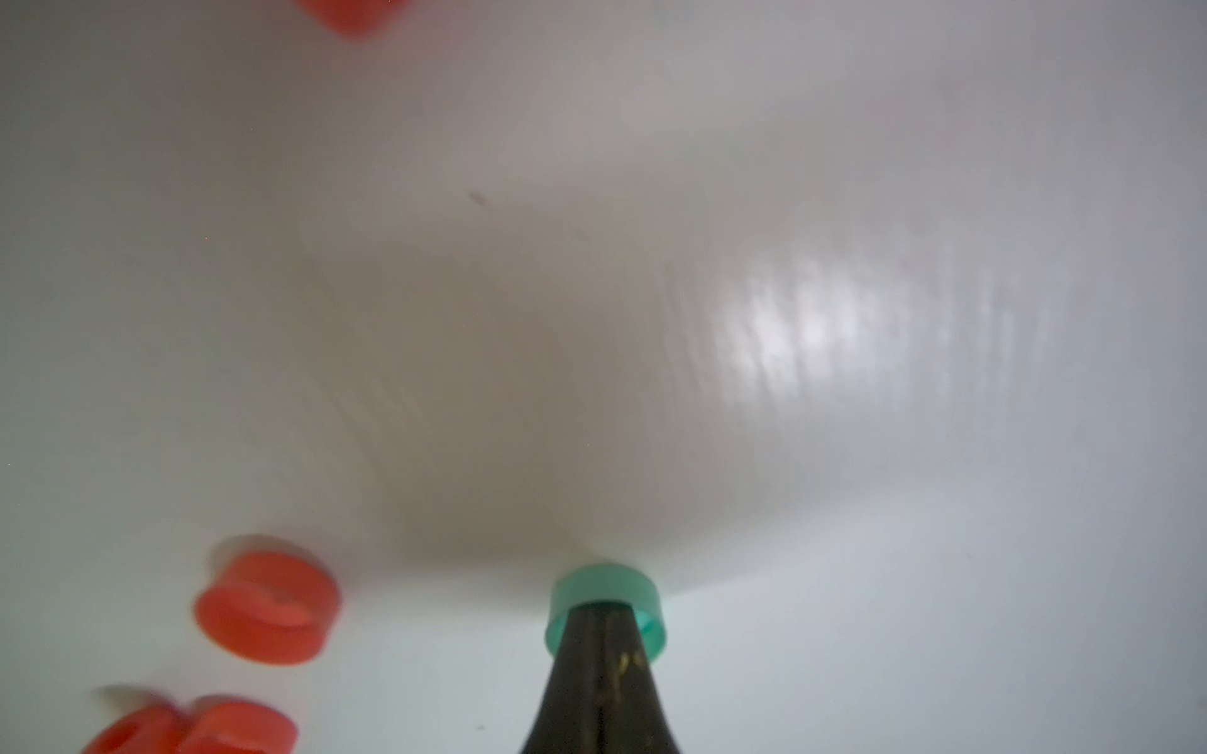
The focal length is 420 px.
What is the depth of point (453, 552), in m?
0.089
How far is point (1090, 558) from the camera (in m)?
0.090
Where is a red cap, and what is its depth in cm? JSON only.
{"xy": [266, 611], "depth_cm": 9.5}
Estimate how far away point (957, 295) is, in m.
0.063
